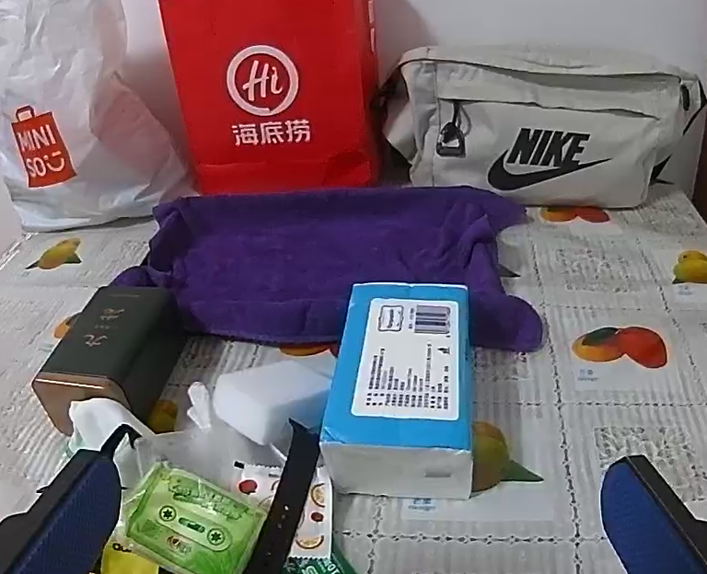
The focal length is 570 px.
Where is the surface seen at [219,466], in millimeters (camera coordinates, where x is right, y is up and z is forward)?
(-86, -115, 344)

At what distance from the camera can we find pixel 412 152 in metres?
0.68

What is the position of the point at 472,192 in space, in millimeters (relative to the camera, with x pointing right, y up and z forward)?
(128, 102, 595)

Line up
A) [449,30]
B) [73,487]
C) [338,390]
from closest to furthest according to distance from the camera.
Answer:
[73,487] → [338,390] → [449,30]

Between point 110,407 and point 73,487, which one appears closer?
point 73,487

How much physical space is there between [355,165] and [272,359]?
0.29m

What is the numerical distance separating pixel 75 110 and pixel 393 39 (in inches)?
16.01

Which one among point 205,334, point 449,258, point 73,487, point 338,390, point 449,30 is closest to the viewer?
point 73,487

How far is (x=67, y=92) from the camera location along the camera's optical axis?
1.841 ft

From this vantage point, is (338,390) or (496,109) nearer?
(338,390)

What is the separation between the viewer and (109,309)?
0.43 meters

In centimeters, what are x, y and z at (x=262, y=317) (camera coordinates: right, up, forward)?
(-7.4, -2.5, 46.1)

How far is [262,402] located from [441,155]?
38.8 cm

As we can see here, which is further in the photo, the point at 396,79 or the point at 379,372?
the point at 396,79

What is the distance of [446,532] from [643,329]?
0.26 meters

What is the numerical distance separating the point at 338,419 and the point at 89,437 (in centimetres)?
17.2

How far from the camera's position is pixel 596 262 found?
0.54 meters

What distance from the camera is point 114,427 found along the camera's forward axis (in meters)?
0.34

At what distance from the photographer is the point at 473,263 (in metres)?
0.51

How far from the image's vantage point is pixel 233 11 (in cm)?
57.0

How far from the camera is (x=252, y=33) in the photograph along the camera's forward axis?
58.2 cm

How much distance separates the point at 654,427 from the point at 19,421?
1.675 ft

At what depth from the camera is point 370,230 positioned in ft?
2.01
